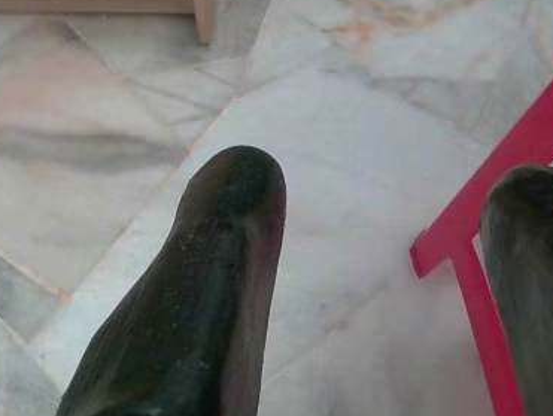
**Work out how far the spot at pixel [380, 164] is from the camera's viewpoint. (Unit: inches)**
Close to 30.1 inches.

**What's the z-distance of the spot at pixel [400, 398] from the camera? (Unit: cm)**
62.5 centimetres or so.

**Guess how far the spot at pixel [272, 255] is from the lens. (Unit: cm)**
The camera is 9.4 centimetres from the spot at pixel [272, 255].

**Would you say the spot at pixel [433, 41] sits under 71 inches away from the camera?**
Yes.

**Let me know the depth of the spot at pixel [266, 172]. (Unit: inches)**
3.8 inches, roughly.

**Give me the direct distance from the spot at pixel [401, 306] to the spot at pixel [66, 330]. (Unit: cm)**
I'd say 36.1 centimetres.

